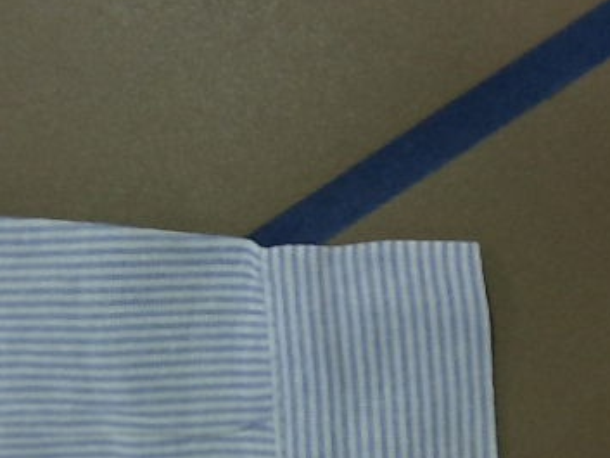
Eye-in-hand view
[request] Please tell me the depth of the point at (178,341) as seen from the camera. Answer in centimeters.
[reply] 16.4
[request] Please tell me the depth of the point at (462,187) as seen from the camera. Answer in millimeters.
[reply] 166
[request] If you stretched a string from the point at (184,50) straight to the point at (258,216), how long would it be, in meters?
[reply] 0.039
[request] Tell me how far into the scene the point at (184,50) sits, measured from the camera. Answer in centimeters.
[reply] 17.5
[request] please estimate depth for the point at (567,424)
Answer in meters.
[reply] 0.160
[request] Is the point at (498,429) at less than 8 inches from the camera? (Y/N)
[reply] Y
